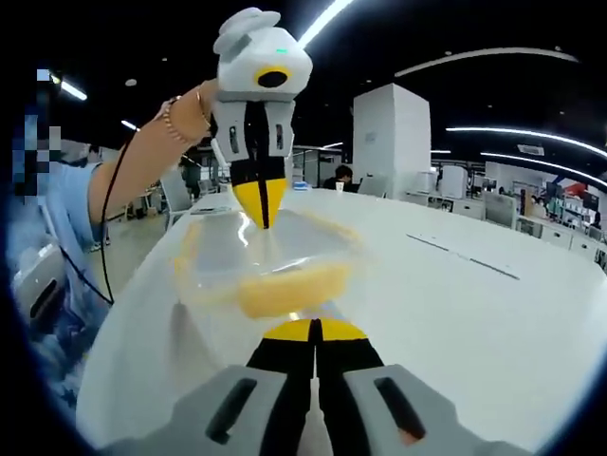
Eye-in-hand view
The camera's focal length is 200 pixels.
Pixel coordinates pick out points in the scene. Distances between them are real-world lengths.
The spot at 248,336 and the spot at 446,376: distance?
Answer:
0.166m.
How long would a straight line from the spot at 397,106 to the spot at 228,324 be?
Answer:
3.353m.
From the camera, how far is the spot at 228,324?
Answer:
0.161m.
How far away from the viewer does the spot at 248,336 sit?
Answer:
0.149m.
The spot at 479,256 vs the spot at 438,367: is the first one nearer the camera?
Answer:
No.
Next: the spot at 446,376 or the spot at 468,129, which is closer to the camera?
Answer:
The spot at 446,376.
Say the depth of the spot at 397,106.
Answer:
2.473m.
